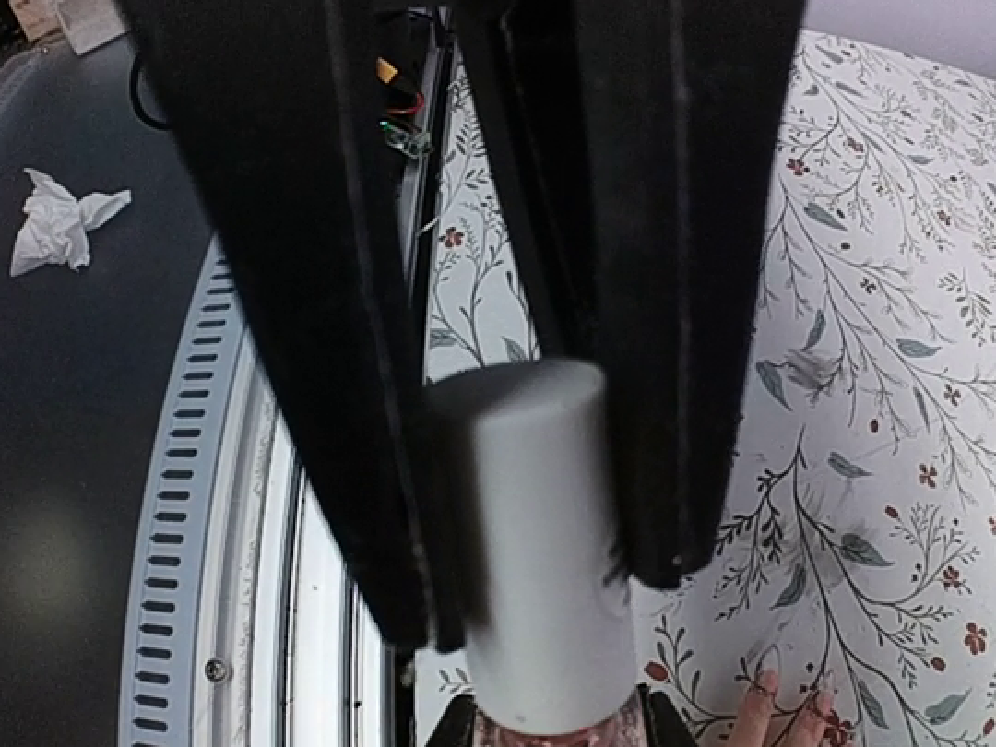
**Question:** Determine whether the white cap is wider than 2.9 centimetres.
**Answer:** no

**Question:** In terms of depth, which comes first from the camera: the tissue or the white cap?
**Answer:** the white cap

